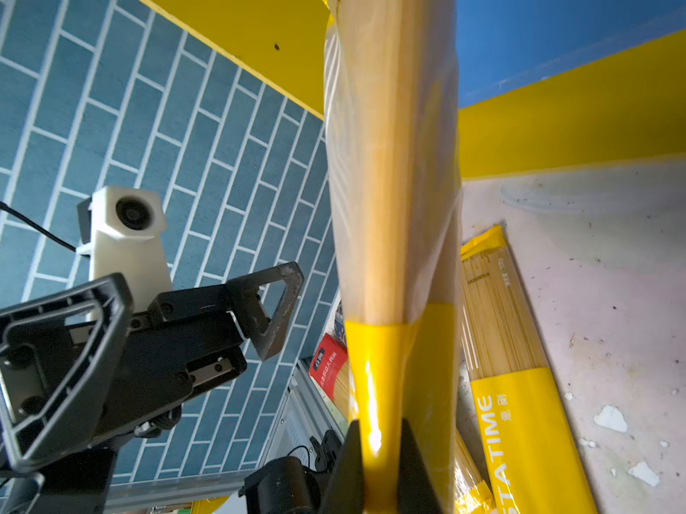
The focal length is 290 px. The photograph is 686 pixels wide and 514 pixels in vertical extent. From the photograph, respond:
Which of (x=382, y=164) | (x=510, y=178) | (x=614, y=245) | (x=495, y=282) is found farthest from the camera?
(x=510, y=178)

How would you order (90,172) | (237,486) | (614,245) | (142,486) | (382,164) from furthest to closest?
(237,486) > (142,486) > (90,172) > (614,245) > (382,164)

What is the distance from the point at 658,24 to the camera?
0.465 ft

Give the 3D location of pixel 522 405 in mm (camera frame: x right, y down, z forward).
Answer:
(169, 131, 249)

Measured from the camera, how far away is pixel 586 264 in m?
0.254

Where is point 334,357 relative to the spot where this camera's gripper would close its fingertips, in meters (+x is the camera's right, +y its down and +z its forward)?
(-0.022, 0.119, 0.441)

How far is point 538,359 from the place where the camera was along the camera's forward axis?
25.9 centimetres

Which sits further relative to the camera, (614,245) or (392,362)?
(614,245)

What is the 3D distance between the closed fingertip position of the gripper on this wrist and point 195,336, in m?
0.146

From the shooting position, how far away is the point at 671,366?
0.188 metres

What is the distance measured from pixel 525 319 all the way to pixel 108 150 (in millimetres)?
612

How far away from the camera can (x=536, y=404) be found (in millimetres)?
244

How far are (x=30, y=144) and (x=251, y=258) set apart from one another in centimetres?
32.1

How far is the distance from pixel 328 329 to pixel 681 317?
21.29 inches

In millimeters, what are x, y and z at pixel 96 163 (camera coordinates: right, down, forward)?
(-361, -129, 484)

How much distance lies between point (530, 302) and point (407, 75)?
30.0 centimetres

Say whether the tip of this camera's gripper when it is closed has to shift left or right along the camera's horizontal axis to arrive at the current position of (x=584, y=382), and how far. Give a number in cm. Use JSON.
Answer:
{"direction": "right", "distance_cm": 20.5}

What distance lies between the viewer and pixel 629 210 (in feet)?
0.773

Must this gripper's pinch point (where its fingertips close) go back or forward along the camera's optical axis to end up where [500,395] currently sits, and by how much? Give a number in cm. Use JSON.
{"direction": "forward", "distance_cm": 17.4}

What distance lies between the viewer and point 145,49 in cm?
47.9

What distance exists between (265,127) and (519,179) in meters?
0.445

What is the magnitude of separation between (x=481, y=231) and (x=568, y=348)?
16.4 cm

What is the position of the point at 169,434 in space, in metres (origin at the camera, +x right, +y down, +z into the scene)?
(-0.350, 0.341, 0.623)

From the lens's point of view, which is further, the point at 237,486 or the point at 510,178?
the point at 237,486

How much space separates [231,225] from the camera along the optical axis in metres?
0.579

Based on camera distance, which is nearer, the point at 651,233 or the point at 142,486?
the point at 651,233

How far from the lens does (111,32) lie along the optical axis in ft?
1.513
